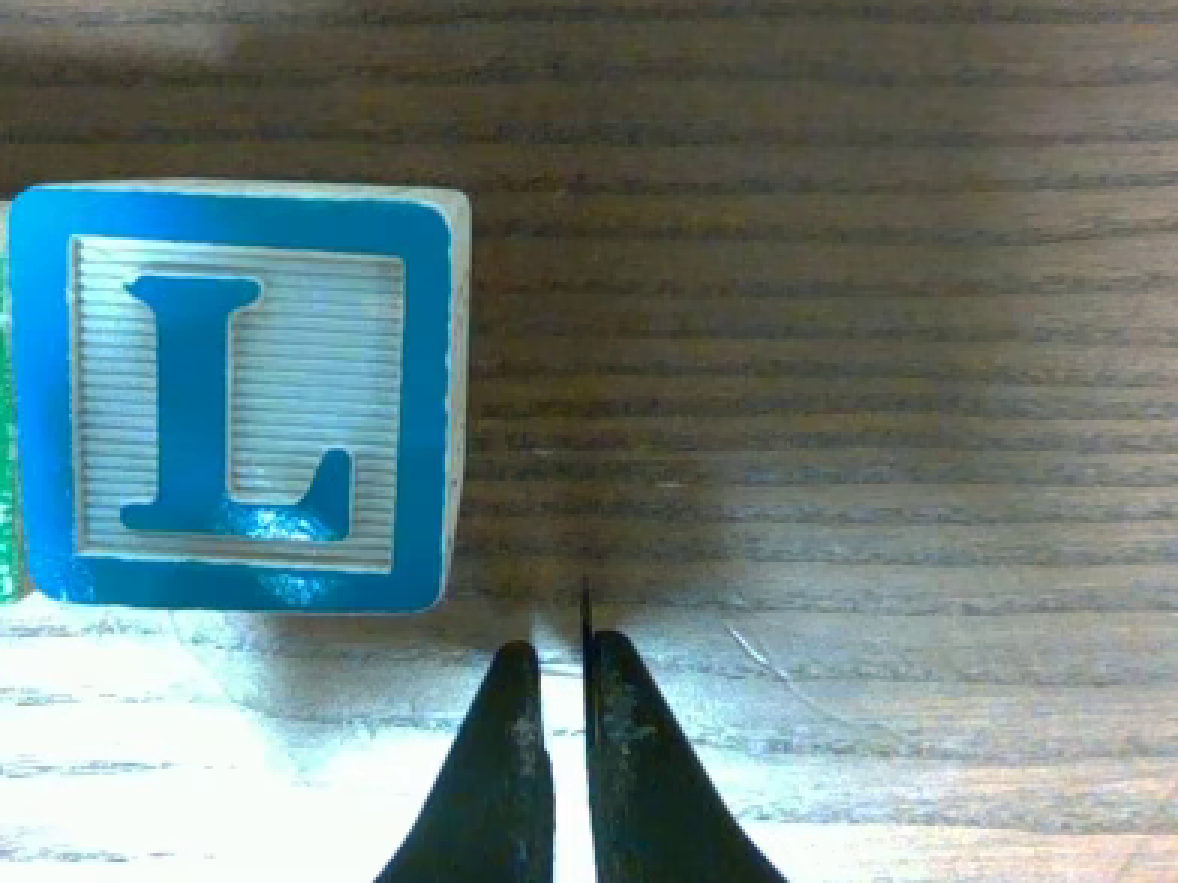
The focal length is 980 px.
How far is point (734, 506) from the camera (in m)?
0.102
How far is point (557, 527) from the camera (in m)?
0.102
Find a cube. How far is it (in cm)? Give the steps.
Pixel: (235, 310)
Edges: (21, 390), (462, 401)
Span in the image = √((462 − 21)² + (401 − 390)²) = 441 px
True span ≈ 3.0 cm
Depth = focal length × true span ÷ span in the image = 980 × 3.0 ÷ 441 = 6.7 cm
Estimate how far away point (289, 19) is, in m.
0.091
